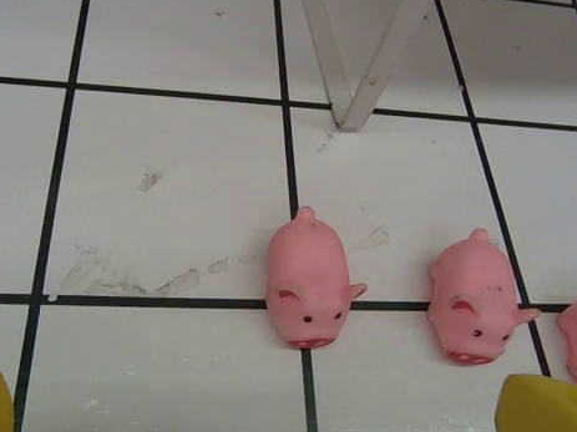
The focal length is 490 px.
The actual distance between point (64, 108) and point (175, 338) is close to one hundred thirteen millimetres.
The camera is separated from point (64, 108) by two hundred nine millimetres.
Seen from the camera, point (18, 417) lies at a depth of one hundred fifty-three millimetres.
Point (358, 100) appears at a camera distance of two hundred nineteen millimetres.
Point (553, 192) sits two hundred fifty-four millimetres from the camera.
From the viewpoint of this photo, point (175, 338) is one hundred seventy-seven millimetres away.
